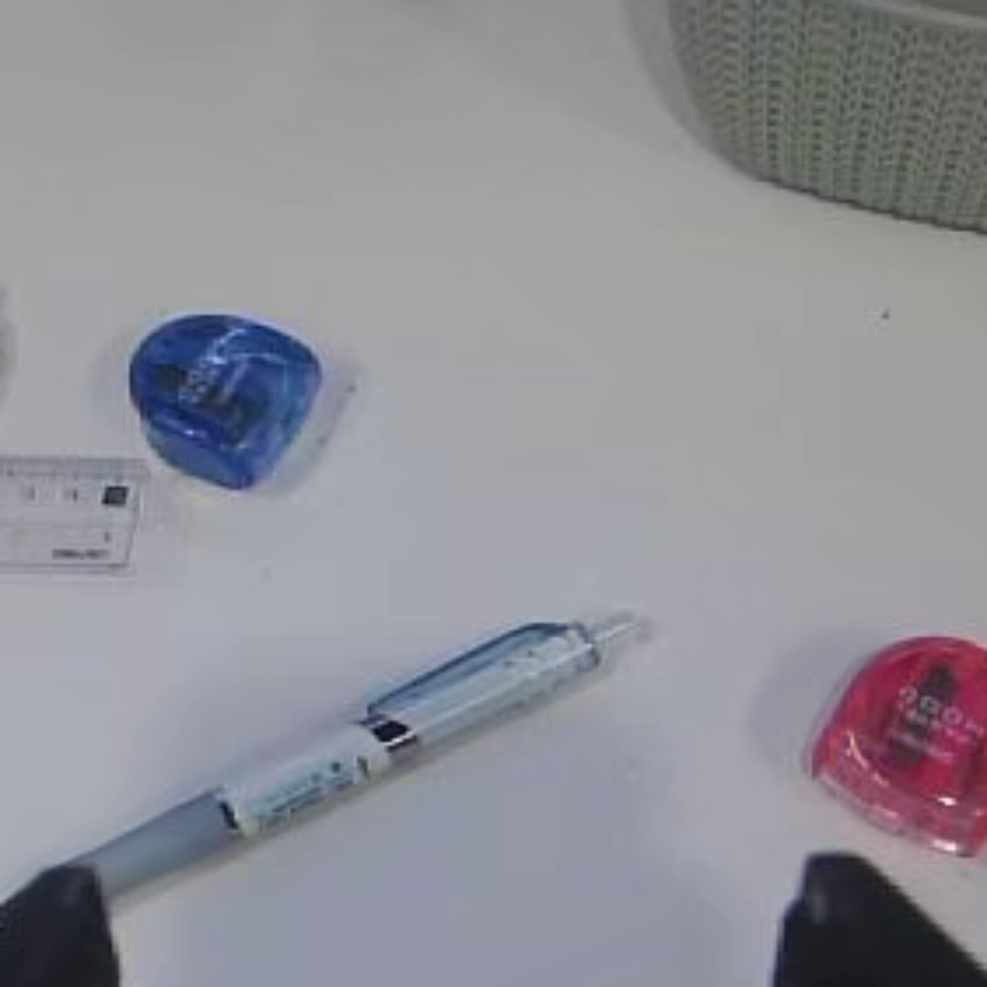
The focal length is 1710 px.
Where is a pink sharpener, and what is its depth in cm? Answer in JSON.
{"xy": [932, 740], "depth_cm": 33.8}
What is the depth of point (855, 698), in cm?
34.3
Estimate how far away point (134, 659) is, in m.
0.38
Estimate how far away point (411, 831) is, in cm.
35.1
